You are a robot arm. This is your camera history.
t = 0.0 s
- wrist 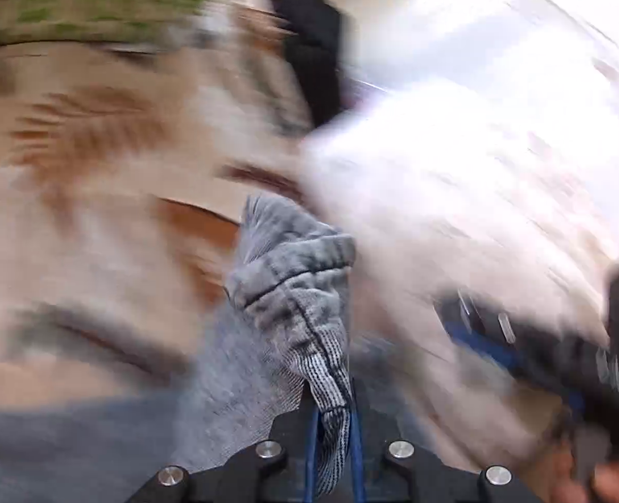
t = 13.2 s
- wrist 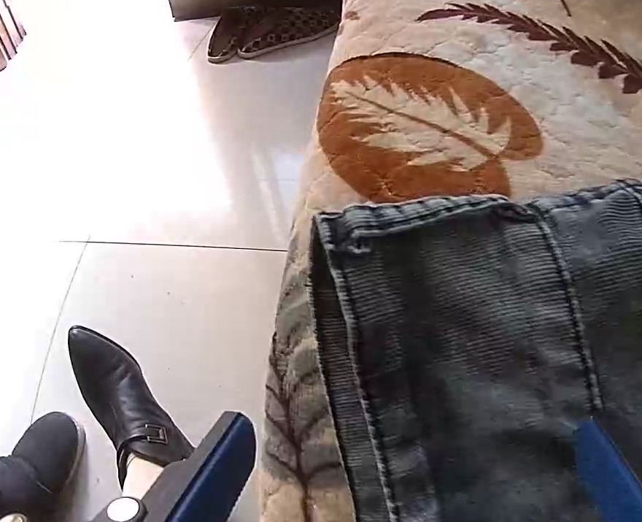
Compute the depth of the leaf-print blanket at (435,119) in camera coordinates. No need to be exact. 22 cm
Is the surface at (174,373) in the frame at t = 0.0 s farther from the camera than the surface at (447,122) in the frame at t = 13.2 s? no
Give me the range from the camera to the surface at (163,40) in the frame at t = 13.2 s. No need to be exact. 109 cm
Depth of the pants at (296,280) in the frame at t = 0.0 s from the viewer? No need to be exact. 13 cm
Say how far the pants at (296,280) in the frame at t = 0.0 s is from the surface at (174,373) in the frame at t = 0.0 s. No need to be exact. 9 cm
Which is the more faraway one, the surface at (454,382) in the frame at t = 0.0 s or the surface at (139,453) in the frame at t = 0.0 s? the surface at (454,382) in the frame at t = 0.0 s
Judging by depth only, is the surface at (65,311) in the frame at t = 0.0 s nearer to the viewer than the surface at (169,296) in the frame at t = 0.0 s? yes
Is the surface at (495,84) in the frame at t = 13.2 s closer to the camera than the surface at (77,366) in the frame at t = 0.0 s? no
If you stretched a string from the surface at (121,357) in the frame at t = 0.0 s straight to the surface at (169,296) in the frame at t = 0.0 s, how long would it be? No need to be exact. 5 cm
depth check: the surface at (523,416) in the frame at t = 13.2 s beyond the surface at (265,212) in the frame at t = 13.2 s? no
